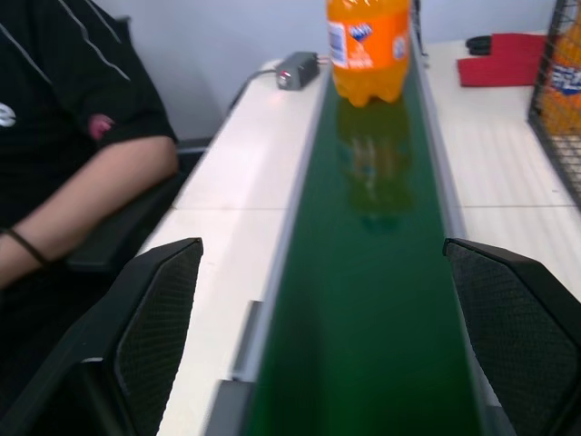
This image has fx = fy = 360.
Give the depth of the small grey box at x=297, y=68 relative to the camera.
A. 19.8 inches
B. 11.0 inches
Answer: A
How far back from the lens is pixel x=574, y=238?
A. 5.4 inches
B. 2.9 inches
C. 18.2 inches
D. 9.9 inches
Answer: D
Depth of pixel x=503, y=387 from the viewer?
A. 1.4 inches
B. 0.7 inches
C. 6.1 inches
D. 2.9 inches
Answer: D
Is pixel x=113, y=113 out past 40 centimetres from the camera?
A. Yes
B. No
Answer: A
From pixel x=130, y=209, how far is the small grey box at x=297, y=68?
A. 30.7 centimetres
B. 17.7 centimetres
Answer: A
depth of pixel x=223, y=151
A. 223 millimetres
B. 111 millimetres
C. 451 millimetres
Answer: C
